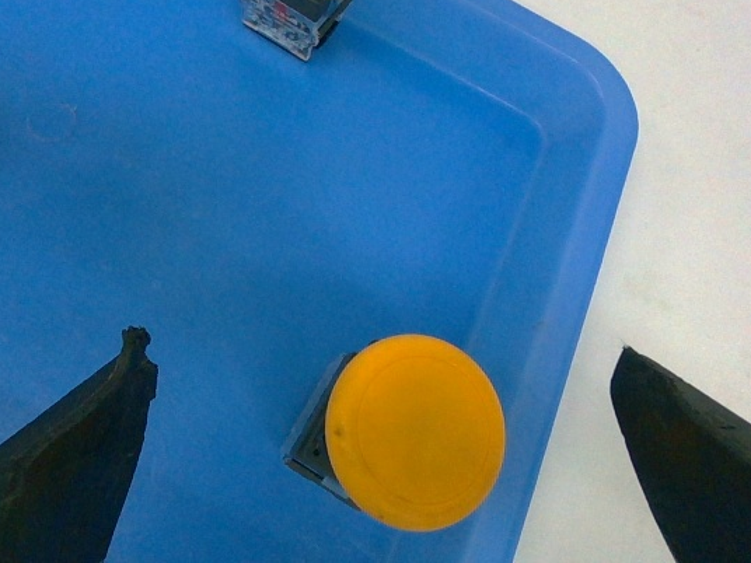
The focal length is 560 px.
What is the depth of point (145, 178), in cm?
19.8
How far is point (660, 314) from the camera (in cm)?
22.2
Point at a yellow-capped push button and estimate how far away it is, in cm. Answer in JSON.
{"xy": [415, 432], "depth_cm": 11.0}
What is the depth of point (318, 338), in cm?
19.1
